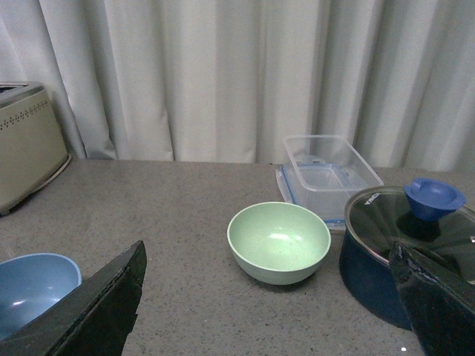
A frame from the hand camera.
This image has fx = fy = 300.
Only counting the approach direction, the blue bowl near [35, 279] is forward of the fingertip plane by 17.9 cm.
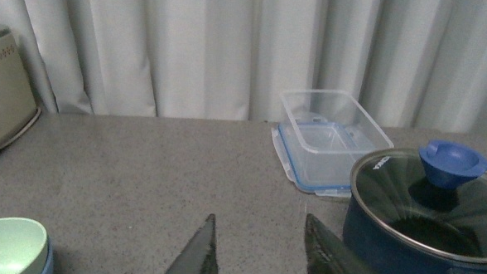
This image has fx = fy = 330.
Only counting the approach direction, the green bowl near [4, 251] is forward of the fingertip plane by 17.6 cm.
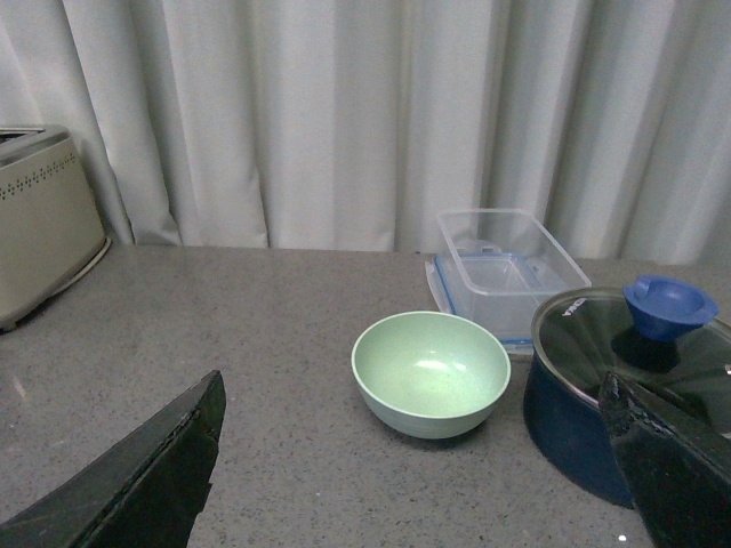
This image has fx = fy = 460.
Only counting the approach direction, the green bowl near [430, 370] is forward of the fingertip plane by 26.9 cm.
